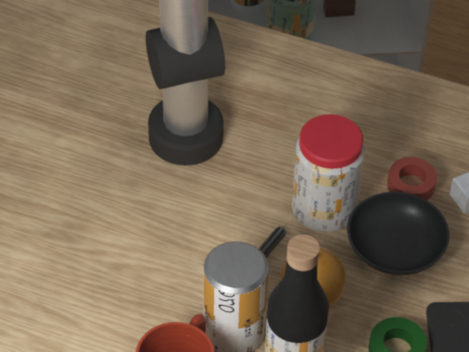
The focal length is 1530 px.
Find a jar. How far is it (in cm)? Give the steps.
Location: (327, 172)
Endpoints: (321, 231), (334, 114)
Apparent size = √((334 - 321)² + (231 - 114)²) = 118 px
Physical size ≈ 13.8 cm
Distance from the camera = focal length × physical size / apparent size = 1530 × 13.8 / 118 = 178.9 cm
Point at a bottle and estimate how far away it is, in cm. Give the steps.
Location: (298, 302)
Endpoints: (272, 292), (326, 295)
Apparent size = √((326 - 272)² + (295 - 292)²) = 54 px
Physical size ≈ 5.3 cm
Distance from the camera = focal length × physical size / apparent size = 1530 × 5.3 / 54 = 150.2 cm
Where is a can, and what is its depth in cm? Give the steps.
Location: (235, 296)
Endpoints: (204, 296), (266, 297)
Apparent size = √((266 - 204)² + (297 - 296)²) = 62 px
Physical size ≈ 6.4 cm
Distance from the camera = focal length × physical size / apparent size = 1530 × 6.4 / 62 = 157.9 cm
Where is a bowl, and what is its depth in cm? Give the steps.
Location: (398, 233)
Endpoints: (347, 229), (448, 238)
Apparent size = √((448 - 347)² + (238 - 229)²) = 101 px
Physical size ≈ 11.2 cm
Distance from the camera = focal length × physical size / apparent size = 1530 × 11.2 / 101 = 169.7 cm
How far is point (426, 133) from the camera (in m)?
1.83
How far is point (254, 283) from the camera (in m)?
1.53
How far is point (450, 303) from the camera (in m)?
1.66
